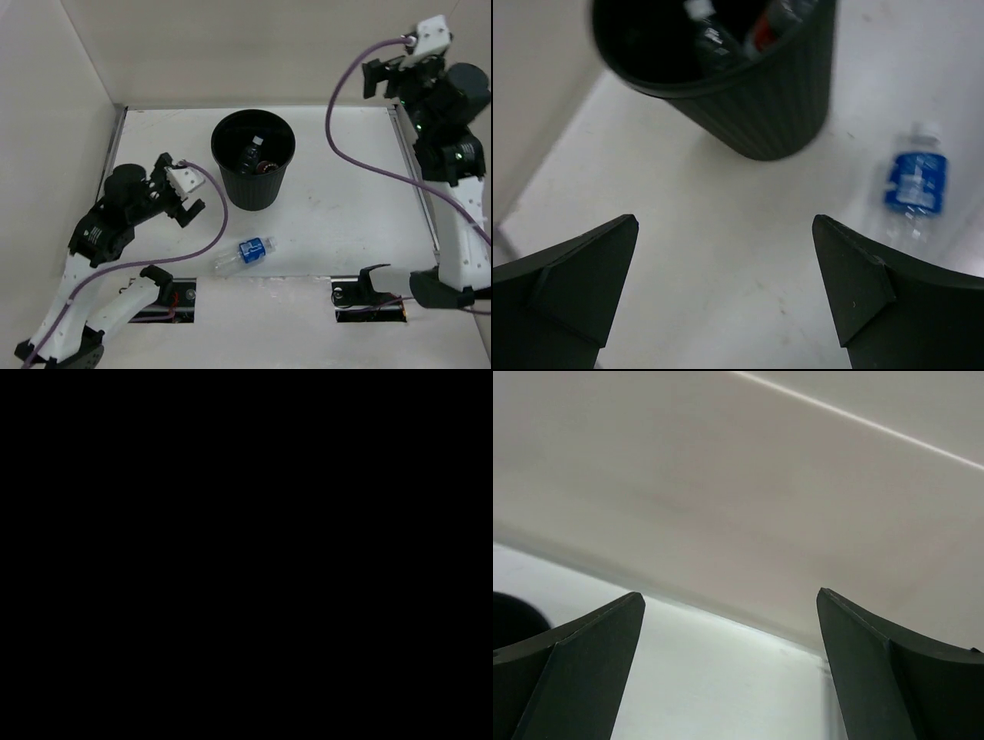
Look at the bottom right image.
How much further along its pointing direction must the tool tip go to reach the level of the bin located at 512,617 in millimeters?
about 115 mm

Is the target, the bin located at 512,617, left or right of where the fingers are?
left

